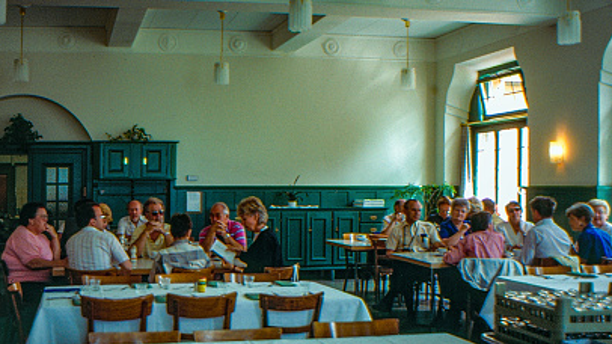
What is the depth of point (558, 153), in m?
10.961
